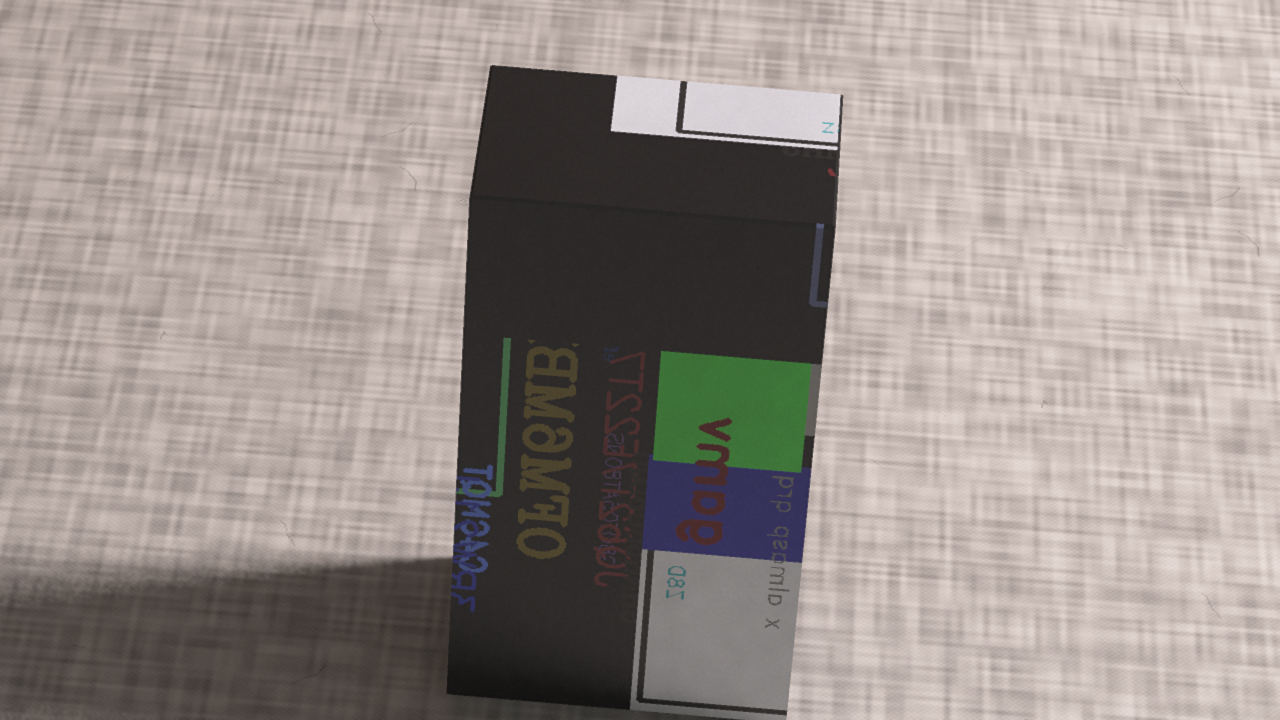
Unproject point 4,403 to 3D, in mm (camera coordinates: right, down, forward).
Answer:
(-181, 12, 1440)

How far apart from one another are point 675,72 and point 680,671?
0.306 m

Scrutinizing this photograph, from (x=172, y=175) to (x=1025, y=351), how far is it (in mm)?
264

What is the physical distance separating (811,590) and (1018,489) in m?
0.077

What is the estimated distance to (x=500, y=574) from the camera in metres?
1.325

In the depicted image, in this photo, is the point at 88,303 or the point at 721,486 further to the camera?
the point at 88,303

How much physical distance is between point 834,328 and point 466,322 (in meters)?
0.238

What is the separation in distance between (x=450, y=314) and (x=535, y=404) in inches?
7.86

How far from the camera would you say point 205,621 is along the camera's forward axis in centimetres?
137.0

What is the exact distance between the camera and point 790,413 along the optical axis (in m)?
1.287

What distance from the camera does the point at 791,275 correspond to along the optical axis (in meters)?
1.260

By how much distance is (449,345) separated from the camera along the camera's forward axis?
1.474 m

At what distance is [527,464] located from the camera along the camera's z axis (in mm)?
1302

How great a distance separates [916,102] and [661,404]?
1.063 ft

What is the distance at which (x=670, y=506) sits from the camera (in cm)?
130.7

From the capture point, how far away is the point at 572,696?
134.9 centimetres

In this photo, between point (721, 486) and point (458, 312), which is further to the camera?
point (458, 312)

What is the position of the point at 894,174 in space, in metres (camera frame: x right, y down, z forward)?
(0.078, -0.057, 1.556)

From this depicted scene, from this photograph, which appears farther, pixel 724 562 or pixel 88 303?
pixel 88 303

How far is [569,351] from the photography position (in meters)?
1.279

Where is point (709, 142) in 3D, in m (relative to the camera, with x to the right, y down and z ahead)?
(0.018, -0.055, 1.276)
